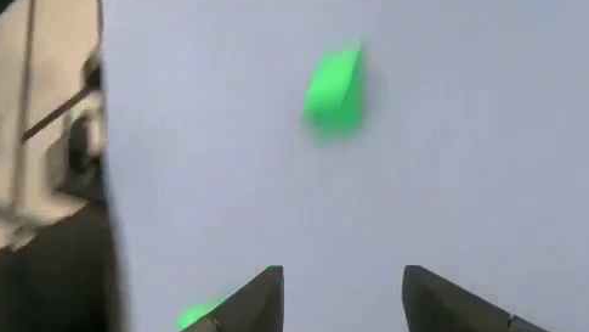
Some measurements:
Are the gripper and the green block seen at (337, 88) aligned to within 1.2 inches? No
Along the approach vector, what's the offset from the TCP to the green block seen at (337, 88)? Roughly 162 millimeters
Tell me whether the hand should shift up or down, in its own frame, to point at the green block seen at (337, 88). Up
